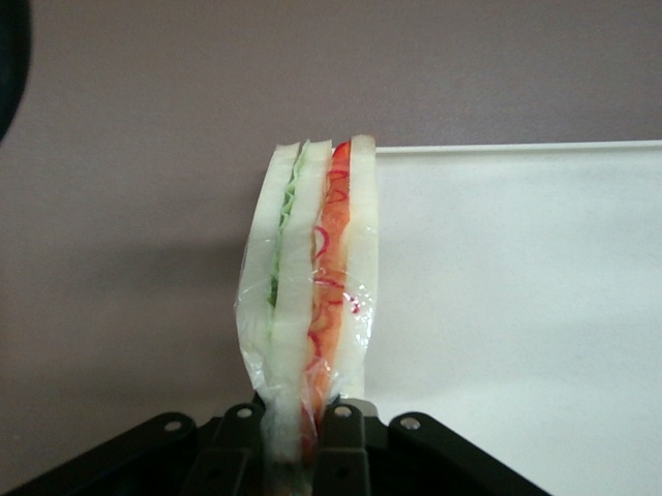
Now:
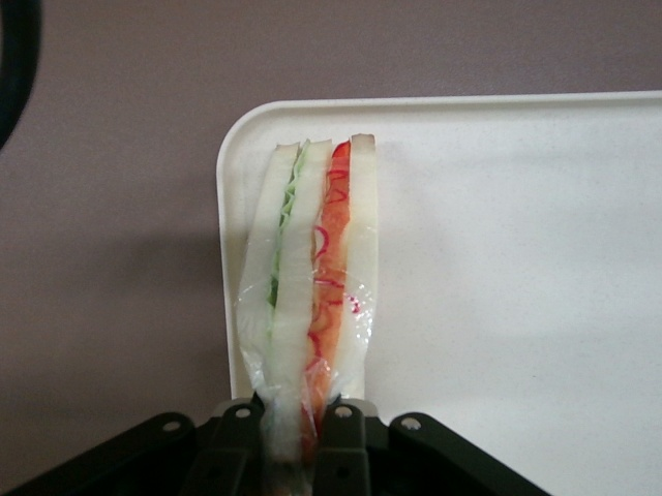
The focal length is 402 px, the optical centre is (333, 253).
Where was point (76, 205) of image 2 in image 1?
[158, 229]
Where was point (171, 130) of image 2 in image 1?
[238, 169]
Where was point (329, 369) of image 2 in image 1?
moved
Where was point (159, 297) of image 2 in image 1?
[225, 305]
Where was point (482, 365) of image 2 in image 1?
[495, 364]
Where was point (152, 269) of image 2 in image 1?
[220, 282]
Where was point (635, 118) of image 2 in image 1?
[622, 161]
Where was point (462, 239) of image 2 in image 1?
[479, 259]
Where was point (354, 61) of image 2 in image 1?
[391, 114]
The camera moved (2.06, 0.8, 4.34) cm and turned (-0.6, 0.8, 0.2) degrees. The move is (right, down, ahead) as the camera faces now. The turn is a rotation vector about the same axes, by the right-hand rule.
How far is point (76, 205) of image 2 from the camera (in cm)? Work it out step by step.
Match in image 1: (158, 229)
Lens distortion: small
Corrected for the turn = (158, 229) rotated by (0.6, -0.8, -0.2) degrees = (151, 225)
Shift in x = 151 - 76 = 75 px
Pixels from centre = 151 - 333 = -182 px
Depth = (focal length × move right - pixels from centre × move ahead) / shift = (402 × 2.06 - (-182) × 4.34) / 75 = (828.12 - (-789.88)) / 75 = 1618 / 75 = 21.6 cm
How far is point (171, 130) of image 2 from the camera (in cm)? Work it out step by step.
Match in image 1: (238, 169)
Lens distortion: small
Corrected for the turn = (238, 169) rotated by (0.6, -0.8, -0.2) degrees = (232, 165)
Shift in x = 232 - 171 = 61 px
Pixels from centre = 232 - 333 = -101 px
Depth = (focal length × move right - pixels from centre × move ahead) / shift = (402 × 2.06 - (-101) × 4.34) / 61 = (828.12 - (-438.34)) / 61 = 1266.46 / 61 = 20.8 cm
